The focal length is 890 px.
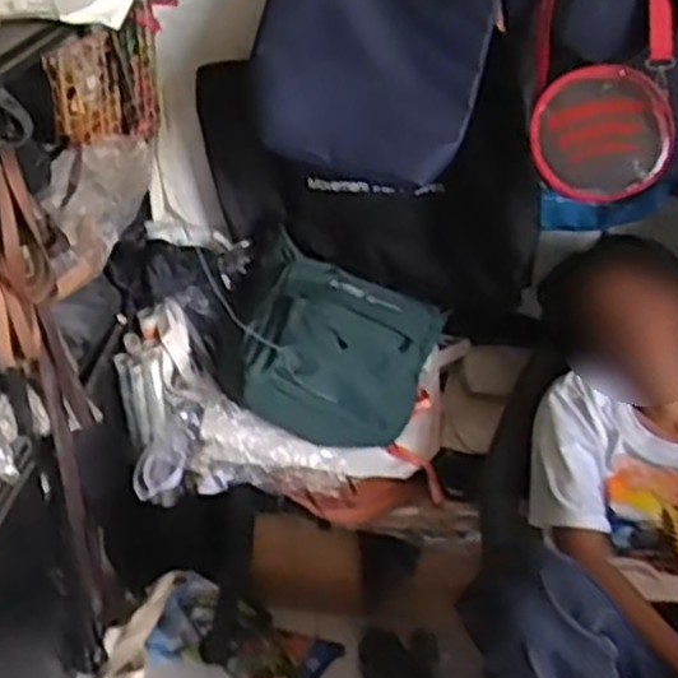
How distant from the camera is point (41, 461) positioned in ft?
4.34

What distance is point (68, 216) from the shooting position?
1214 millimetres

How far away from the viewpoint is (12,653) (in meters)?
1.58

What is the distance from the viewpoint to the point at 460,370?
172.1 cm

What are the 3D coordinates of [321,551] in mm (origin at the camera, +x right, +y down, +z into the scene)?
(-34, 394, 1722)

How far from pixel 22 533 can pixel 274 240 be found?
668 mm

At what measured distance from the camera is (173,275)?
155.3 centimetres

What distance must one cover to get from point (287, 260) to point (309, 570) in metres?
0.60

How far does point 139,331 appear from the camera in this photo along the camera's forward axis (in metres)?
1.56

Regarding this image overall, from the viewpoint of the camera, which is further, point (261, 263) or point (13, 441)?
point (261, 263)

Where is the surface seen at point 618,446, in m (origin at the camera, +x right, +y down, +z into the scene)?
(0.435, 0.164, 1.438)

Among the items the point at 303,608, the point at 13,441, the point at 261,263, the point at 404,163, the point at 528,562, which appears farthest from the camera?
the point at 303,608

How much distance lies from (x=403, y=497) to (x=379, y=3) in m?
0.86

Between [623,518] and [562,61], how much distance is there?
69.6 cm

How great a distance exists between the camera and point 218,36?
1.44 metres

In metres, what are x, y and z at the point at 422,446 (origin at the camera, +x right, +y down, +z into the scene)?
(0.149, 0.191, 1.645)

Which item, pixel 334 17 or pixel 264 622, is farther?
pixel 264 622

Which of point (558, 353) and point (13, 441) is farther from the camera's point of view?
point (558, 353)

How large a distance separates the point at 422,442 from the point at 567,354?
303 mm

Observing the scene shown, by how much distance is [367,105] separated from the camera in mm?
1354

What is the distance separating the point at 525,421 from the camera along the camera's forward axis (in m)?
1.64

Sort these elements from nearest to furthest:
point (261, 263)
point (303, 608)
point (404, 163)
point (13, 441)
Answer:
point (13, 441)
point (404, 163)
point (261, 263)
point (303, 608)

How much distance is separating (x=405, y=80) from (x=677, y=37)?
392mm
